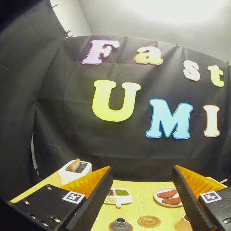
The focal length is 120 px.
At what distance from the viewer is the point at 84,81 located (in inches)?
32.12

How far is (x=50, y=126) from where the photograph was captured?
0.775 meters

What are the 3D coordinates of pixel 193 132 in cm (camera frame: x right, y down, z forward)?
(55.1, 14.2, 73.7)

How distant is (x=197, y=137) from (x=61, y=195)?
927 mm

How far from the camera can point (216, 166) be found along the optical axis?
0.677m

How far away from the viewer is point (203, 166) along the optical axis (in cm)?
68.8

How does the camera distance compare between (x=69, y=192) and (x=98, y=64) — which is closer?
(x=69, y=192)

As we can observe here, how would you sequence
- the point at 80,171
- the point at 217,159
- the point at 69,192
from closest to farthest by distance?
the point at 69,192 < the point at 80,171 < the point at 217,159

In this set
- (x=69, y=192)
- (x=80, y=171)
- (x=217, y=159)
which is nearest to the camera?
(x=69, y=192)

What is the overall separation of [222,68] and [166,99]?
0.904 meters

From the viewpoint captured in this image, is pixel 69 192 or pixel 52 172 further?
pixel 52 172

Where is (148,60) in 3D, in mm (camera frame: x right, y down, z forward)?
(232, -508, 854)

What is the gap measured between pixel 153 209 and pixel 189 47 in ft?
4.931

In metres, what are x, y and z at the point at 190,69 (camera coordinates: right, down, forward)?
(0.622, -0.473, 0.834)

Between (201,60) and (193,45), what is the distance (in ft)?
0.823

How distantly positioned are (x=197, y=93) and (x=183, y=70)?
25.7 centimetres

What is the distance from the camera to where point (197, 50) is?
888mm

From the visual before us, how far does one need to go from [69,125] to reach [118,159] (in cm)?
39.8

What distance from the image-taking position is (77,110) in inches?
30.51

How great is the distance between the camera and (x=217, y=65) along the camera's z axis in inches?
33.08

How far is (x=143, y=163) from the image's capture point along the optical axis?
71.8 centimetres

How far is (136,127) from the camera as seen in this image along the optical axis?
75.4cm

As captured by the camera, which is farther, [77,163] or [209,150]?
[209,150]
